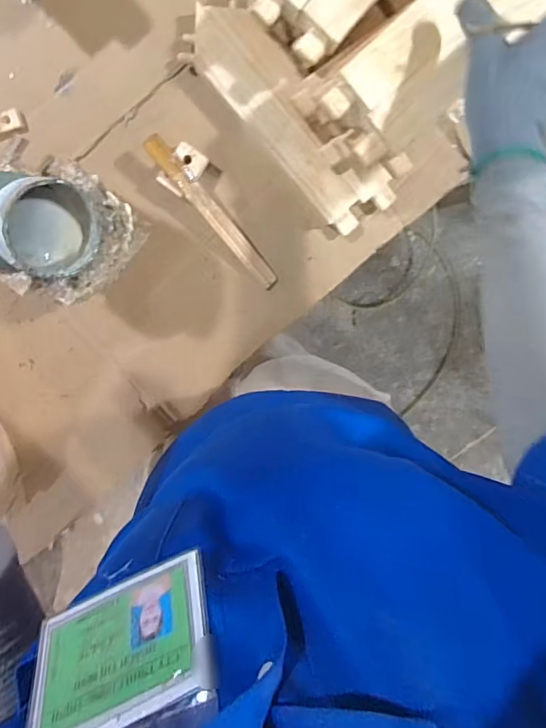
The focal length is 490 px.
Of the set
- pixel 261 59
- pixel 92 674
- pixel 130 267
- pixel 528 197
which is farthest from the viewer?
pixel 130 267

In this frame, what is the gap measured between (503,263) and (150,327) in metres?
0.388

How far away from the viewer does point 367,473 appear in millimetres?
300

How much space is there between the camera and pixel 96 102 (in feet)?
1.714

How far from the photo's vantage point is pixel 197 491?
0.348 metres

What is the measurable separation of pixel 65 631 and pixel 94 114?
0.511m

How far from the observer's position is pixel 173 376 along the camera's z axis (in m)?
0.606

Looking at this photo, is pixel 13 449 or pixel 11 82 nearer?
pixel 11 82

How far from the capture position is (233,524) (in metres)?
0.300

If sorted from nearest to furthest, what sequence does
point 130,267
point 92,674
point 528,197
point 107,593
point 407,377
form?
1. point 92,674
2. point 107,593
3. point 528,197
4. point 130,267
5. point 407,377

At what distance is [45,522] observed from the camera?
63.5 cm

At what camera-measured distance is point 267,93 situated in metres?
0.510

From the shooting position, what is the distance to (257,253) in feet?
1.904

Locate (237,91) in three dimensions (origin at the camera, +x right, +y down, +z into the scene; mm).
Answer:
(-38, -300, 507)

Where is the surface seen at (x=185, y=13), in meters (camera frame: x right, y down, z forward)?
(-0.097, -0.392, 0.504)

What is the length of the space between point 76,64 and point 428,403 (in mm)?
1246

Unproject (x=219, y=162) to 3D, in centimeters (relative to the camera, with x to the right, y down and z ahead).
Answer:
(-6.3, -24.0, 55.4)

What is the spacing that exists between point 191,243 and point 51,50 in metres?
0.266

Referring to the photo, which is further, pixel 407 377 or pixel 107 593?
pixel 407 377

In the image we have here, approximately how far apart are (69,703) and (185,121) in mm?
537

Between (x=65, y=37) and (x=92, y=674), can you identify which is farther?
(x=65, y=37)

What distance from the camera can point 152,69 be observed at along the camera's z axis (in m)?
0.519

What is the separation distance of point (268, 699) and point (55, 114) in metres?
0.578
